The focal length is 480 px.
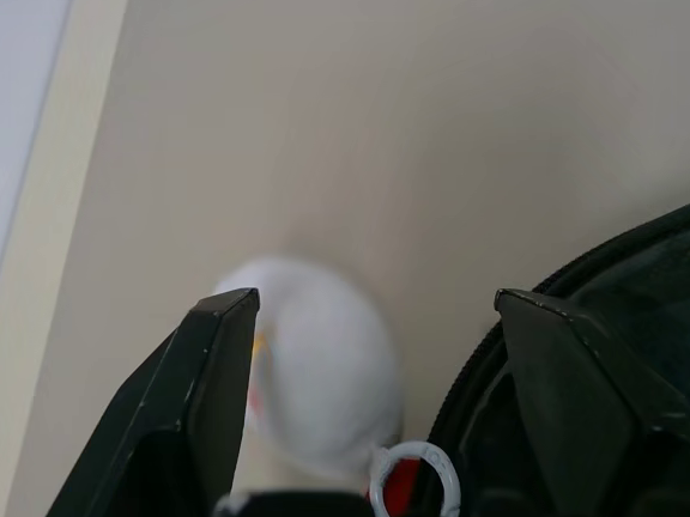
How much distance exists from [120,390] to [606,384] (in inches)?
2.69

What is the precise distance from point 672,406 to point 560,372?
17 millimetres

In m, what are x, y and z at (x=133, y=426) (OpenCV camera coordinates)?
(-0.027, 0.022, 0.060)

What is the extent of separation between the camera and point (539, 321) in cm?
8.7

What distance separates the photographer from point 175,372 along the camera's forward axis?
66 mm

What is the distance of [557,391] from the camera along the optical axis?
7.7 centimetres

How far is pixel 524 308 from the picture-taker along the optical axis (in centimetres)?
9.4

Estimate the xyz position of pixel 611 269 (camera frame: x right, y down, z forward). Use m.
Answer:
(0.059, 0.003, 0.104)

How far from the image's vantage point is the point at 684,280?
97 mm

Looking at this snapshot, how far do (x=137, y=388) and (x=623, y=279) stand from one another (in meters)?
0.098

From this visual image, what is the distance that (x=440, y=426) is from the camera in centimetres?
11.0

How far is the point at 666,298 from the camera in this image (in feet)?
0.323

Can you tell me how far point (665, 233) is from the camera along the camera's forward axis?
101 mm

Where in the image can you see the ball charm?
[316, 381]
